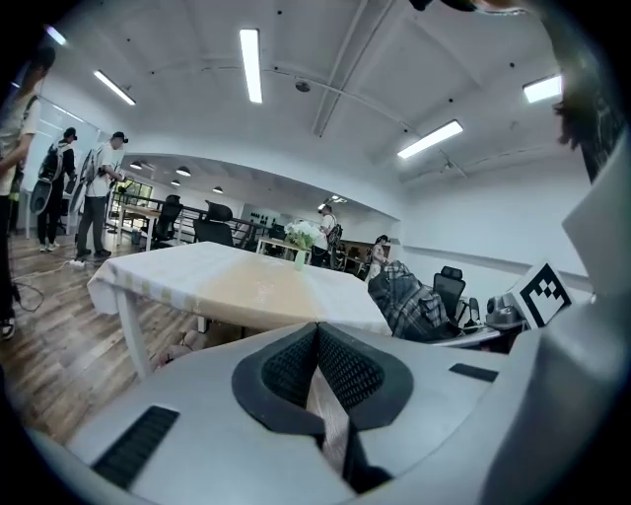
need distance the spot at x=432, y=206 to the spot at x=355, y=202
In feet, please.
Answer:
6.5
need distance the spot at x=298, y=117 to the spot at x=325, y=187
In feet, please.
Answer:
6.1
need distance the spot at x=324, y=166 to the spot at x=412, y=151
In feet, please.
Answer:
6.4
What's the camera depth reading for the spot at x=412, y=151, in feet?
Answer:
6.9
